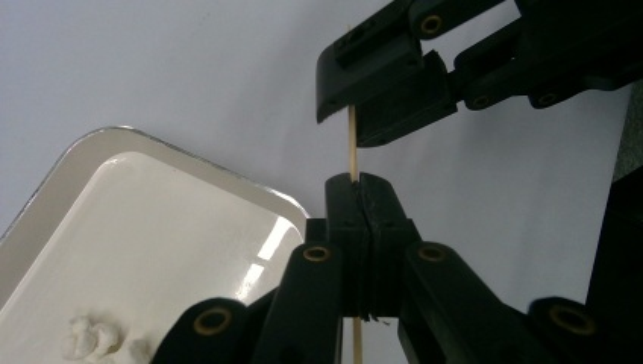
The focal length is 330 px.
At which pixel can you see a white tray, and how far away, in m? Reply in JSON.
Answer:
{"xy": [152, 220], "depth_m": 0.180}

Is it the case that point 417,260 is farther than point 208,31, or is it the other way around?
point 208,31

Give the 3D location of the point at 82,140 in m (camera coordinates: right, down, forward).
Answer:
(-0.129, -0.023, 0.177)

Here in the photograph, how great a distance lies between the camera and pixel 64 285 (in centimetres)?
17.2

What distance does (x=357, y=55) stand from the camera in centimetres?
10.5

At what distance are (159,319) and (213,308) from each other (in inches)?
5.13

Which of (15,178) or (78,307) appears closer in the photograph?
(78,307)

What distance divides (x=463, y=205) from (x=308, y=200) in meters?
0.084

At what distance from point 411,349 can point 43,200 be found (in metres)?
0.197

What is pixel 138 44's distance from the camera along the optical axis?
21.6cm

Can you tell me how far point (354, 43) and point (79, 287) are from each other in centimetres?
18.2

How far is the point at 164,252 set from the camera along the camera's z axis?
17.5cm

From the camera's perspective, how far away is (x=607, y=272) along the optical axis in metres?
0.167

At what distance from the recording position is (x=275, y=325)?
2.06 inches

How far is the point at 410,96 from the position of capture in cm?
11.8

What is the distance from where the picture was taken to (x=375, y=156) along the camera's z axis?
0.614 feet

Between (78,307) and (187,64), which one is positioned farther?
(187,64)

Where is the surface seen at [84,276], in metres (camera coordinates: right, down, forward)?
(-0.126, 0.050, 0.173)
